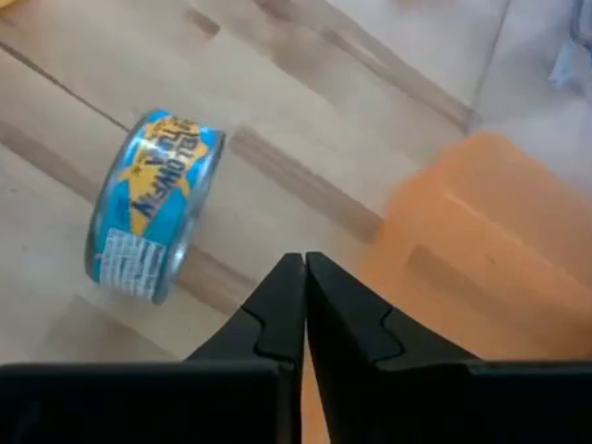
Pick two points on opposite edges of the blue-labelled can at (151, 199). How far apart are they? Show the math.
Real size ~ 7.4 cm
Opposite edges: (119, 288), (181, 118)
Size in pixels = sqrt((181 - 119)**2 + (288 - 118)**2) = 181 px
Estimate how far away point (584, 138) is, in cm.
30.6
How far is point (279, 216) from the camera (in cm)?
25.5
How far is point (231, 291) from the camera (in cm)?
24.3
